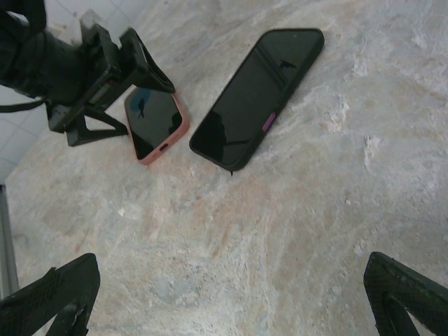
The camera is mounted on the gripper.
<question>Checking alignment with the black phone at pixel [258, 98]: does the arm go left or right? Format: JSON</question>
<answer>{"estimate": "right"}</answer>
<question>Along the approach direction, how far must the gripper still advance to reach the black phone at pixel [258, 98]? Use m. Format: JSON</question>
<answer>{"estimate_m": 0.177}</answer>
